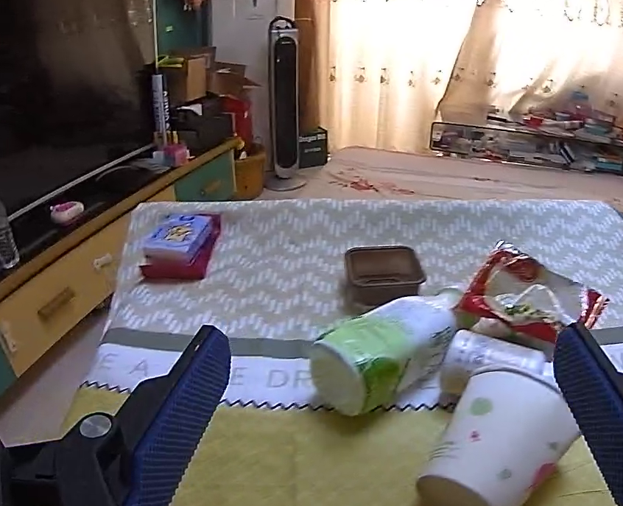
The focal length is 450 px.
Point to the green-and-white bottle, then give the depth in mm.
(382, 355), 276 mm
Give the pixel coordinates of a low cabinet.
(45, 309)
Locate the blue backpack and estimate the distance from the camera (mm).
I don't see a blue backpack.
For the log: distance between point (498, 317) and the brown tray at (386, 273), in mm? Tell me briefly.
About 126 mm.
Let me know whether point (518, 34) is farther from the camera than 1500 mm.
yes
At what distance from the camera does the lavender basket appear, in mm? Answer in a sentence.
I'd need a view that shows the lavender basket, and this one doesn't.
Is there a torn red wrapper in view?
yes
